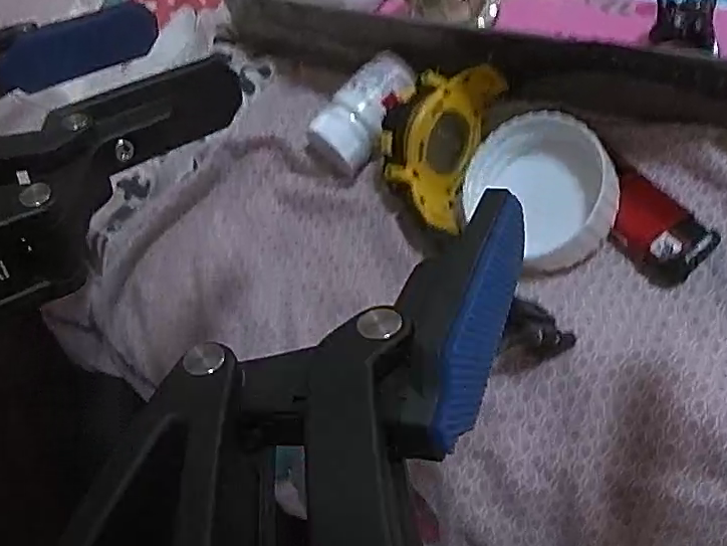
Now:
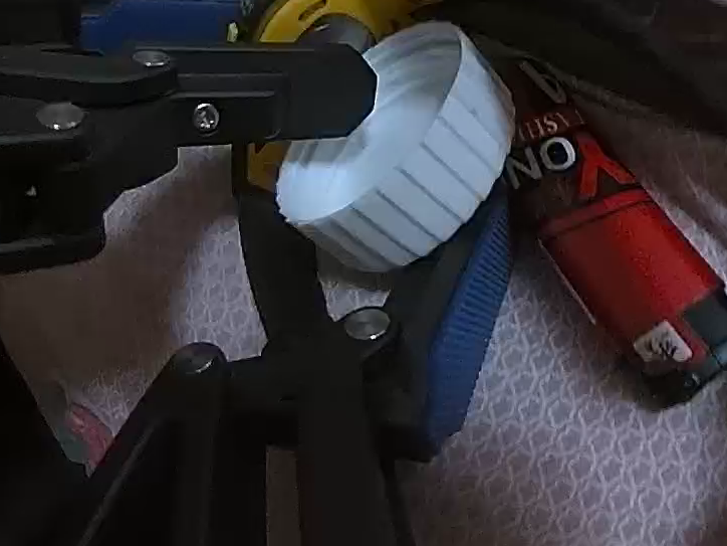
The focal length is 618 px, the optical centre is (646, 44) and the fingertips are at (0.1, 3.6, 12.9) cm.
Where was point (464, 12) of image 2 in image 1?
[522, 92]
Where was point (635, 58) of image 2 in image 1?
[620, 93]
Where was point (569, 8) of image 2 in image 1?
[579, 75]
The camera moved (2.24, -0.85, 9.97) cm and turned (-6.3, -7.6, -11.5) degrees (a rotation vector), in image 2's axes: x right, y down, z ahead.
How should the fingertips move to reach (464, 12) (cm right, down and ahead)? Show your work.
Same point in image 1: (522, 92)
Lens distortion: small
With the camera's turn undone = (522, 92) rotated by (6.3, 7.6, 11.5) degrees = (605, 7)
Shift in x = 605 - 464 = 141 px
Pixels from centre = 605 - 646 = -41 px
Depth = (focal length · move right - pixels from centre · move ahead) / shift = (618 · 2.24 - (-41) · 9.97) / 141 = (1384.32 - (-408.77)) / 141 = 1793.09 / 141 = 12.7 cm
Right of the camera ≈ -3.9 cm
Down from the camera ≈ -0.7 cm
From the fingertips = (right, down, depth) - fingertips = (-3.9, -0.7, 12.7) - (0.1, 3.6, 12.9) = (-4.0, -4.3, -0.2) cm
Between the fingers? no
